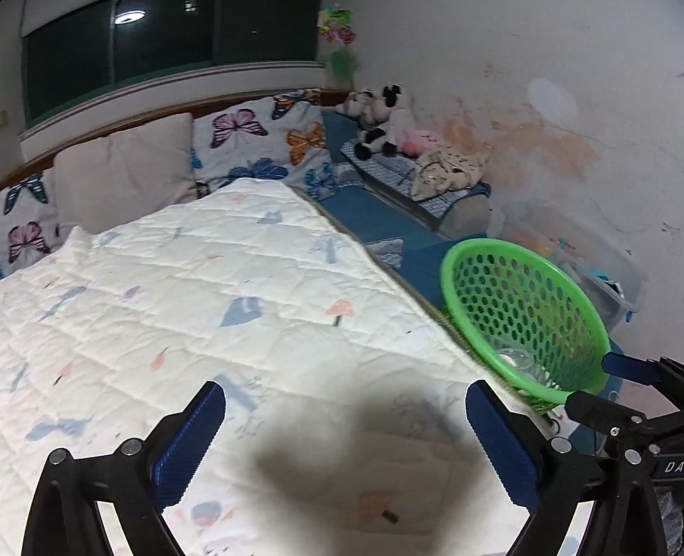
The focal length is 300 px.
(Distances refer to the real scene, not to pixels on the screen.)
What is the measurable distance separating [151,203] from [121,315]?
0.804m

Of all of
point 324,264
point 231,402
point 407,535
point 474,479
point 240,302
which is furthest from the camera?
point 324,264

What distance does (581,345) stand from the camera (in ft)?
1.080

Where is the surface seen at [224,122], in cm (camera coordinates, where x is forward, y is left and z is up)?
(95.1, 43.0, 58.4)

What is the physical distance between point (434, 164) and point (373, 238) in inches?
14.31

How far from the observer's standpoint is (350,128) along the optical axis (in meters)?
1.309

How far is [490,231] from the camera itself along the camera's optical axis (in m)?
1.076

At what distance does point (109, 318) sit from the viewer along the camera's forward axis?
0.264 meters

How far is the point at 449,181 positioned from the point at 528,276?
23.67 inches

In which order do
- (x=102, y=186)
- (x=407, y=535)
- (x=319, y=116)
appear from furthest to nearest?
1. (x=319, y=116)
2. (x=102, y=186)
3. (x=407, y=535)

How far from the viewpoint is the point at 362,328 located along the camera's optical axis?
10.97 inches

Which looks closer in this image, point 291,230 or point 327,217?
point 291,230

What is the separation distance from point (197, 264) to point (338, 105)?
1251 millimetres

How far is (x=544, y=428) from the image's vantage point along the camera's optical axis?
19.9cm

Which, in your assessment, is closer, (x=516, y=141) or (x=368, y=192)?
(x=516, y=141)

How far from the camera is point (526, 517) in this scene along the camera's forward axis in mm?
134

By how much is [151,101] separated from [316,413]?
1922 millimetres

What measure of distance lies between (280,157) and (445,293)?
974mm

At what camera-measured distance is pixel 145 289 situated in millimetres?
305

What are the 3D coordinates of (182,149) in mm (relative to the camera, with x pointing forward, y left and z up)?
(907, 572, 474)

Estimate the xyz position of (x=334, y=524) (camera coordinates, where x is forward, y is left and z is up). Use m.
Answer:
(0.143, 0.005, -0.155)

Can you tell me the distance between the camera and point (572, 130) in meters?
0.649

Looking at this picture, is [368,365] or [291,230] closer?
[368,365]
